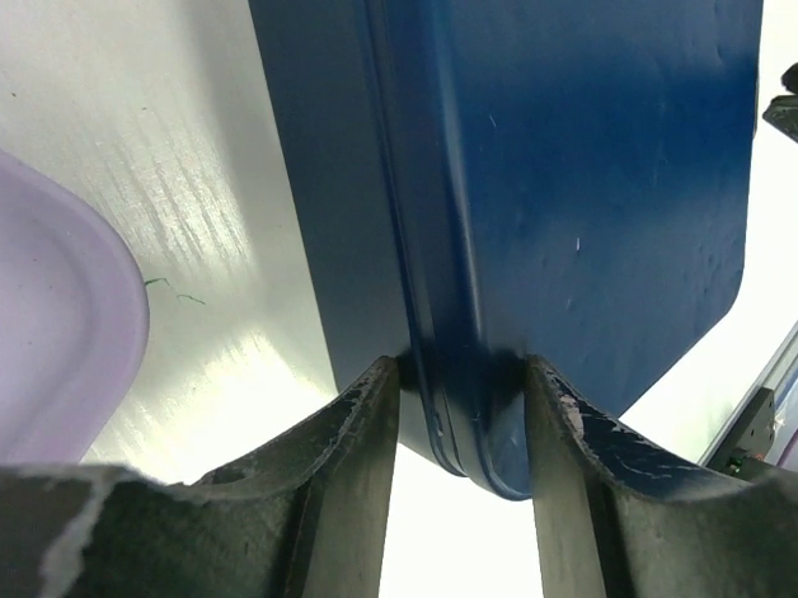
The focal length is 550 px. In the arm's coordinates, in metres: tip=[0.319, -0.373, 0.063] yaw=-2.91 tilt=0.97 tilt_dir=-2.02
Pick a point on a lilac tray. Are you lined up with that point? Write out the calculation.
Lilac tray: pixel (33, 304)
Going straight down, the gripper lands at: (460, 364)
Error right in the picture ~ -0.086 m
Error up in the picture ~ 0.022 m
Picture right, in the arm's axes = (cos(yaw), sin(yaw)) = (cos(-2.91), sin(-2.91)) = (-0.973, -0.230)
Picture up, in the arm's axes = (-sin(yaw), cos(yaw)) = (0.230, -0.973)
Move = error right * picture right + error up * picture up = -0.086 * (-0.973, -0.230) + 0.022 * (0.230, -0.973) = (0.089, -0.002) m
Target = tip + move = (0.319, -0.373) + (0.089, -0.002) = (0.408, -0.375) m
Length of the move = sqrt(0.089**2 + (-0.002)**2) = 0.089 m
Lined up (within 0.02 m)? 0.089 >= 0.02, so no
